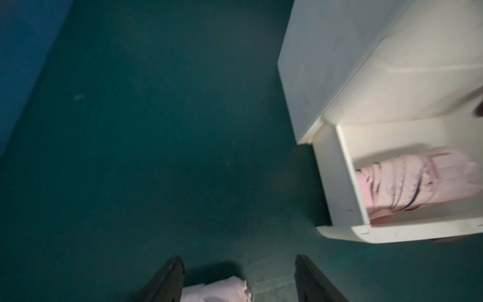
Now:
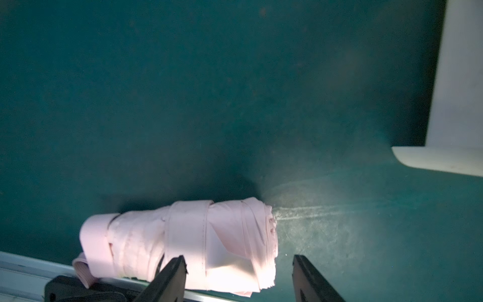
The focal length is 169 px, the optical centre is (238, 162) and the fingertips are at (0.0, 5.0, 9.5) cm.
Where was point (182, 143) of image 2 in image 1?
[182, 242]
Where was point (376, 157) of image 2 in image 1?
[308, 234]
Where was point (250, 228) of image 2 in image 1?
[233, 300]
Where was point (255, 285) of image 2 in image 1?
out of view
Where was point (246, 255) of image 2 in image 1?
out of view
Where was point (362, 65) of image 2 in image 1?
[286, 183]
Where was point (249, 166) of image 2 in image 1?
[229, 252]
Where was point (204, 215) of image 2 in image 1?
[199, 295]
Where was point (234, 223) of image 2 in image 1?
[220, 296]
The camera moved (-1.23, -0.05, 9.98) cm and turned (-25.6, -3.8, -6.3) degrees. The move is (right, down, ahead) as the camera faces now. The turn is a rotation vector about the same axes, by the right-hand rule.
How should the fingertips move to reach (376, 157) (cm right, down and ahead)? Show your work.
In image 1: (308, 234)
Lens distortion: small
Without the rotation = (308, 234) rotated by (25.6, 3.8, 6.3) degrees = (311, 163)
Disparity in x = 311 - 376 = -65 px
Pixels from centre = 311 - 238 = 73 px
Depth = (focal length * move right - pixels from centre * move ahead) / disparity = (169 * (-1.23) - 73 * 9.98) / (-65) = (-207.87 - 728.54) / (-65) = -936.41 / (-65) = 14.4 cm
Right of the camera = (x - centre x) * depth / focal length = (376 - 238) * 14.4 / 169 = 11.8 cm
Down from the camera = (y - centre y) * depth / focal length = (157 - 162) * 14.4 / 169 = -0.4 cm
Offset = (right, down, depth) - fingertips = (11.8, -0.4, 14.4) - (0.0, 5.0, 9.5) = (11.8, -5.4, 4.9) cm
Between the fingers? no
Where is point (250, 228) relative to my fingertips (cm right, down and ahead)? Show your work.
In image 1: (233, 300)
Lens distortion: small, but non-square pixels can throw off triangulation
Depth by eye ≈ 12.0 cm
Right of the camera ≈ 0.9 cm
Down from the camera ≈ 4.3 cm
Offset = (right, down, depth) - fingertips = (0.9, 4.3, 12.0) - (0.0, 5.0, 9.5) = (0.9, -0.7, 2.5) cm
Between the fingers? no
